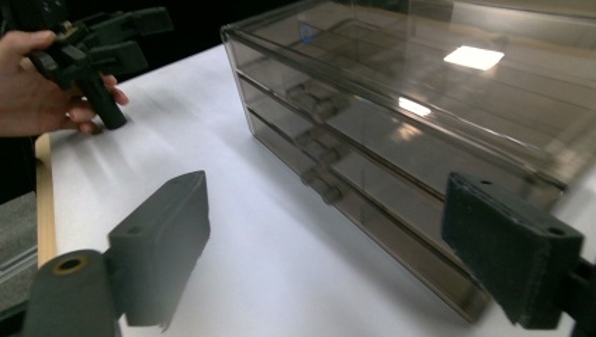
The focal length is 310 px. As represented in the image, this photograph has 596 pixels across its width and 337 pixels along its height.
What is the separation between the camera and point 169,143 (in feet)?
1.057

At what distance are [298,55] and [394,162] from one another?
0.083 metres

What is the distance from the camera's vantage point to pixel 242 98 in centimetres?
27.5

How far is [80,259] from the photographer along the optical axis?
0.063 m

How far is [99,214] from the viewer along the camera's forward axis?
0.261 m

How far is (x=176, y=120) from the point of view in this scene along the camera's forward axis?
358mm

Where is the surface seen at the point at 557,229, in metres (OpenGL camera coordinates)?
(0.053, -0.012, -0.061)

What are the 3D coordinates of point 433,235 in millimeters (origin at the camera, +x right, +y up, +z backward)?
(66, -32, -147)

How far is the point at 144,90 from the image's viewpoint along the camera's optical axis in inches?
17.01

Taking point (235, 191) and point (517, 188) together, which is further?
point (235, 191)

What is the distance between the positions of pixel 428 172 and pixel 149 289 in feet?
0.321

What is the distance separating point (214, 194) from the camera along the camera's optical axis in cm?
25.6

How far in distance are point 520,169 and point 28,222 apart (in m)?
1.794

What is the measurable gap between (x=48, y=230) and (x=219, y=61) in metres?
0.309

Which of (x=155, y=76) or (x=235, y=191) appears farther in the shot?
(x=155, y=76)

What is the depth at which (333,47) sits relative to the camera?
29.3cm

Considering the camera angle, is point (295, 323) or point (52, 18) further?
point (52, 18)

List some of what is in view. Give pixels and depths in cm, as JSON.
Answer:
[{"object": "handle", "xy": [324, 191], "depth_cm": 22.0}]
